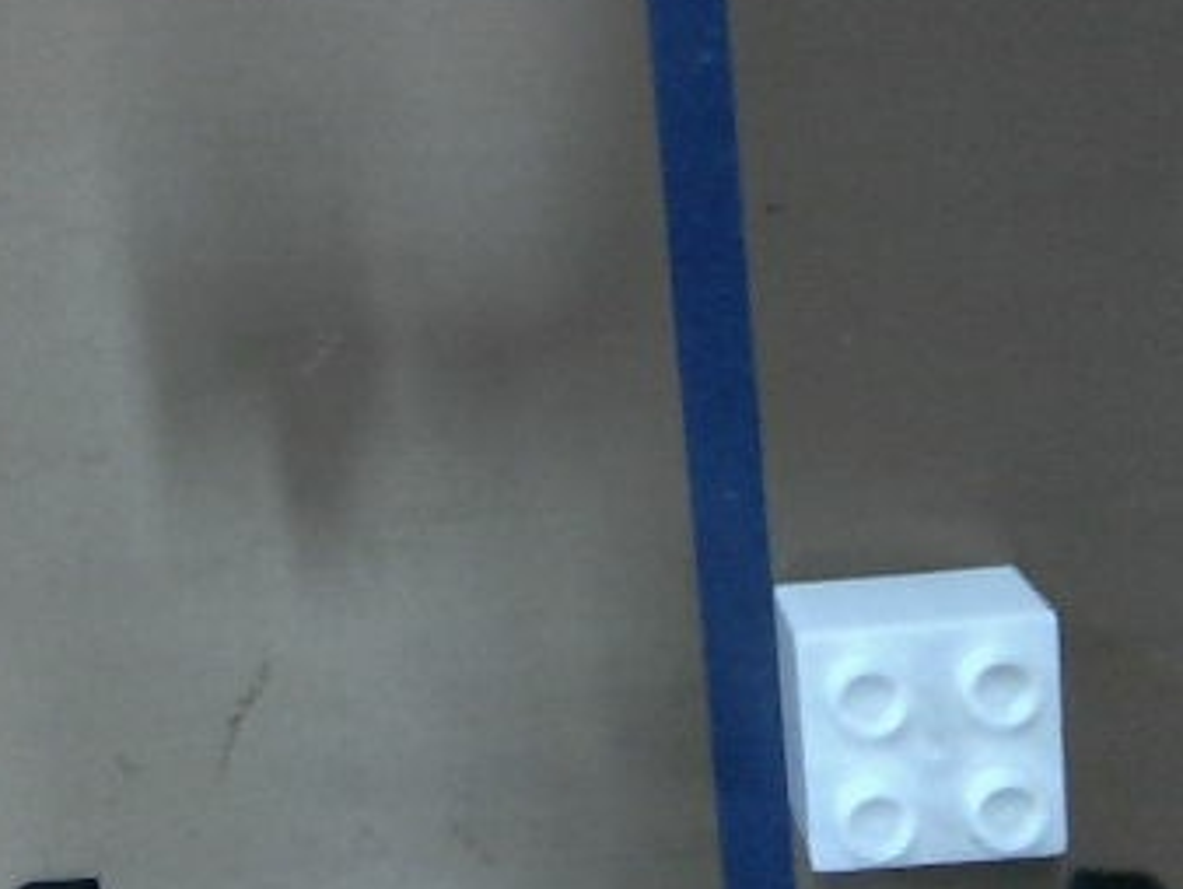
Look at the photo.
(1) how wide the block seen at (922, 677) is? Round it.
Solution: It measures about 3 cm.
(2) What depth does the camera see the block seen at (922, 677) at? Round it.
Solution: It's about 20 cm away.
